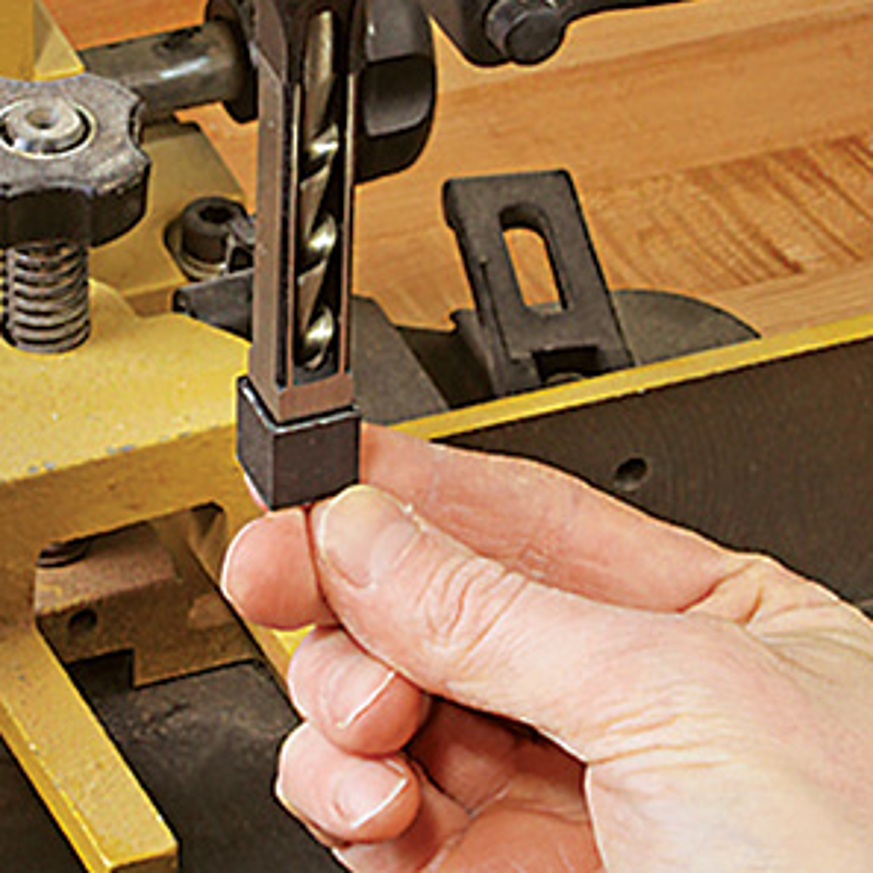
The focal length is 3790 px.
<question>Please tell me the depth of the metal bracket at (501, 295) as seen from the camera. Answer in inches.</question>
<answer>Approximately 34.1 inches</answer>
<question>Please tell me the depth of the screw at (45, 192) as seen from the camera. Answer in inches.</question>
<answer>Approximately 29.2 inches</answer>
<question>Please tell me the depth of pixel (348, 686) as seen from the camera. Answer in inches.</question>
<answer>Approximately 28.9 inches</answer>
<question>Please tell me the depth of pixel (703, 398) as seen from the camera. Answer in inches.</question>
<answer>Approximately 31.6 inches</answer>
<question>Please tell me the depth of pixel (336, 133) as seen from the camera. Answer in inches.</question>
<answer>Approximately 26.8 inches</answer>
<question>Please tell me the depth of pixel (862, 448) as seen from the camera. Answer in inches.</question>
<answer>Approximately 32.2 inches</answer>
